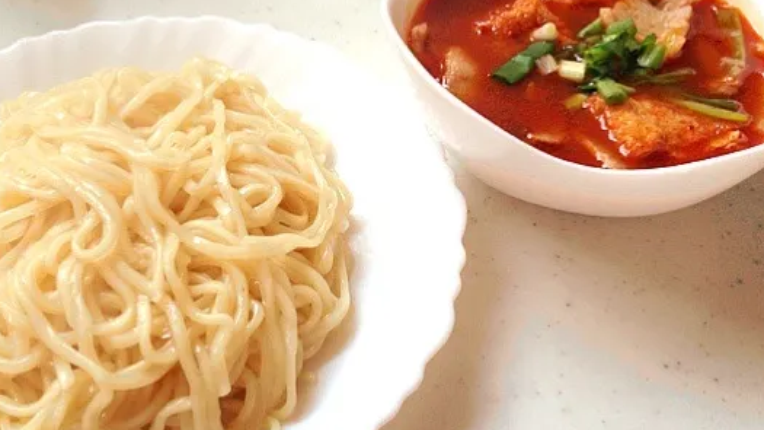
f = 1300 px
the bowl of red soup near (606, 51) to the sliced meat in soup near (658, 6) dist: 4.5 cm
